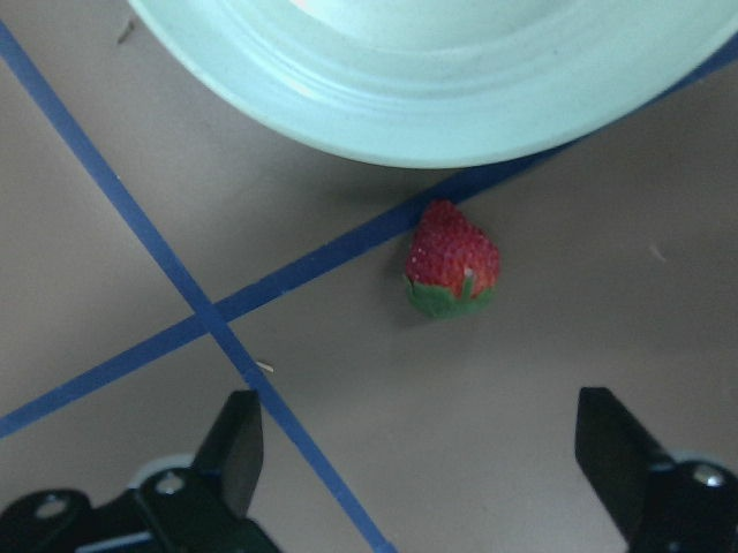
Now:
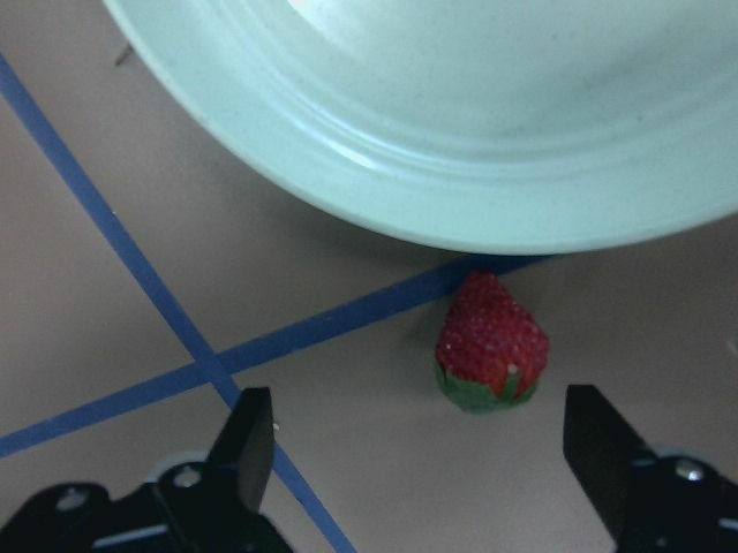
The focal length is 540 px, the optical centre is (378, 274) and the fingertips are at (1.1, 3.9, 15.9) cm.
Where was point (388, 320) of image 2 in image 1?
[365, 255]
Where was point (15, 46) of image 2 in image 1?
[28, 32]
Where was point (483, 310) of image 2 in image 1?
[442, 227]
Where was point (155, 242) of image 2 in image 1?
[155, 202]
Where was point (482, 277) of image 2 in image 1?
[440, 203]
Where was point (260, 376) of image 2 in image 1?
[253, 320]
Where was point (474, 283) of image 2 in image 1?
[434, 209]
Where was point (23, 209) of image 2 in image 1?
[35, 182]
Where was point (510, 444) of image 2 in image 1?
[476, 354]
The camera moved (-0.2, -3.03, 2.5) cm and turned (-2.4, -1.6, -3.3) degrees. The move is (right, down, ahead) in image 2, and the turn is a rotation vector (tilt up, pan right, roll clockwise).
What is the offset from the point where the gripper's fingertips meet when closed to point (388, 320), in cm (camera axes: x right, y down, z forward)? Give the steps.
Match in image 1: (365, 255)
Lens distortion: small
Without the rotation = (365, 255) rotated by (2.4, 1.6, 3.3) degrees = (382, 232)
Shift in y = 232 − 320 = -88 px
Pixels from centre = 232 − 274 = -42 px
Depth = (focal length × move down − pixels from centre × move ahead) ÷ shift = (540 × (-3.03) − (-42) × 2.5) ÷ (-88) = (-1636.2 − (-105)) ÷ (-88) = -1531.2 ÷ (-88) = 17.4 cm
Right of the camera = (x − centre x) × depth ÷ focal length = (388 − 378) × 17.4 ÷ 540 = 0.3 cm
Down from the camera = (y − centre y) × depth ÷ focal length = (320 − 274) × 17.4 ÷ 540 = 1.5 cm
Offset = (right, down, depth) − fingertips = (0.3, 1.5, 17.4) − (1.1, 3.9, 15.9) = (-0.8, -2.4, 1.5) cm
Between the fingers? no
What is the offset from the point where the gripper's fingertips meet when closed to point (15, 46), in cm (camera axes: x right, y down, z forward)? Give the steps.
Match in image 1: (28, 32)
Lens distortion: small
Without the rotation = (28, 32) rotated by (2.4, 1.6, 3.3) degrees = (57, -11)
Shift in y = -11 − 46 = -57 px
Pixels from centre = -11 − 274 = -285 px
Depth = (focal length × move down − pixels from centre × move ahead) ÷ shift = (540 × (-3.03) − (-285) × 2.5) ÷ (-57) = (-1636.2 − (-712.5)) ÷ (-57) = -923.7 ÷ (-57) = 16.2 cm
Right of the camera = (x − centre x) × depth ÷ focal length = (15 − 378) × 16.2 ÷ 540 = -10.9 cm
Down from the camera = (y − centre y) × depth ÷ focal length = (46 − 274) × 16.2 ÷ 540 = -6.8 cm
Offset = (right, down, depth) − fingertips = (-10.9, -6.8, 16.2) − (1.1, 3.9, 15.9) = (-12.0, -10.7, 0.3) cm
Between the fingers? no
